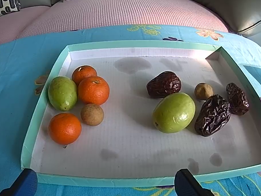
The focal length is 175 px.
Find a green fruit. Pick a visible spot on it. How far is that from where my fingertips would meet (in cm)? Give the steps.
Where the fingertips would meet: pixel (106, 169), depth ≈ 12.9 cm
Green fruit: pixel (62, 93), depth ≈ 20.0 cm
Ahead = object depth - fingertip depth = 20.0 - 12.9 = 7.1 cm
Right of the fingertips ≈ -5.1 cm
Down from the fingertips ≈ -7.0 cm
Total distance = √(ahead² + right² + down²) = √(7.1² + (-5.1)² + (-7.0)²) = 11.2 cm
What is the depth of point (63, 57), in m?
0.28
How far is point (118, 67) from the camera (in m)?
0.28
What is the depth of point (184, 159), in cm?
16.9
